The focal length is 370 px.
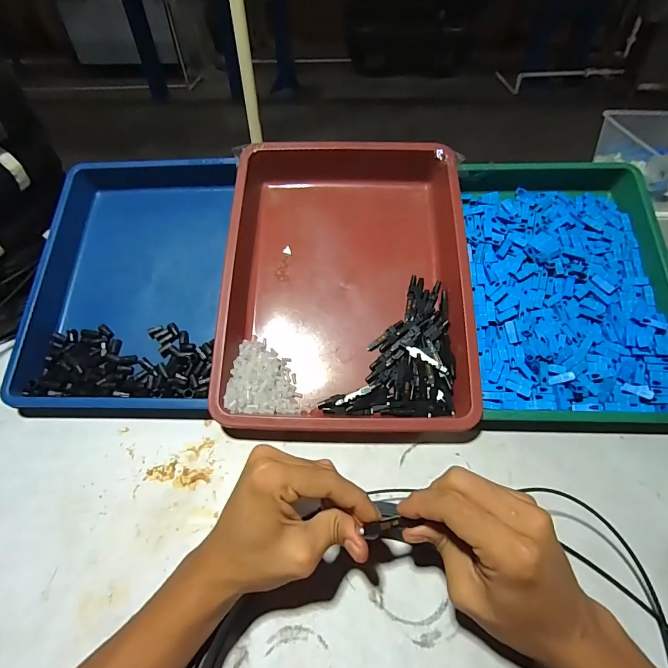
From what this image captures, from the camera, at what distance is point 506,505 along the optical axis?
218 millimetres

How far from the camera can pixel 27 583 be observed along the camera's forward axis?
301 millimetres

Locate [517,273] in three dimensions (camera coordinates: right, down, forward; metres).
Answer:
(0.218, -0.072, 0.446)

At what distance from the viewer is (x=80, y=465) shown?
1.212 feet

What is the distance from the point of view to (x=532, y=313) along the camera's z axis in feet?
1.404

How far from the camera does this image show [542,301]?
43.8cm

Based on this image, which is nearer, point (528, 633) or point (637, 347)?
point (528, 633)

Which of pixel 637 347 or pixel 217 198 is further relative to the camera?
pixel 217 198

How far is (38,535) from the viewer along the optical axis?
12.71 inches

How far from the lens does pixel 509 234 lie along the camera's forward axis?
1.510 ft

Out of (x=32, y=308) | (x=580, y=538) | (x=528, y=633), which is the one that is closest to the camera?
(x=528, y=633)

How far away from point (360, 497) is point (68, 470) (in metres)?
0.301

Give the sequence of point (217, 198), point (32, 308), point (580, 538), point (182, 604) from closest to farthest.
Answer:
1. point (182, 604)
2. point (580, 538)
3. point (32, 308)
4. point (217, 198)

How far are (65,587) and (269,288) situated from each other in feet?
1.088

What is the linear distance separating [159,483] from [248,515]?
16.8 cm

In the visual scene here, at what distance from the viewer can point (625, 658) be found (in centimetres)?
20.7

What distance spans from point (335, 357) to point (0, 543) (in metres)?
0.342

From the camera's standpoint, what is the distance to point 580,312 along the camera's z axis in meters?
0.428

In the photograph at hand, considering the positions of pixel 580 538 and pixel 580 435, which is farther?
pixel 580 435

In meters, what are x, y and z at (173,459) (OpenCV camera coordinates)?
(-0.159, 0.125, 0.372)

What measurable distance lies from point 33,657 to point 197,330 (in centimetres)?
30.3

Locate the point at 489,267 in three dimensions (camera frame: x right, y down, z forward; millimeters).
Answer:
(185, -80, 447)

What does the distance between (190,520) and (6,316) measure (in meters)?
0.363
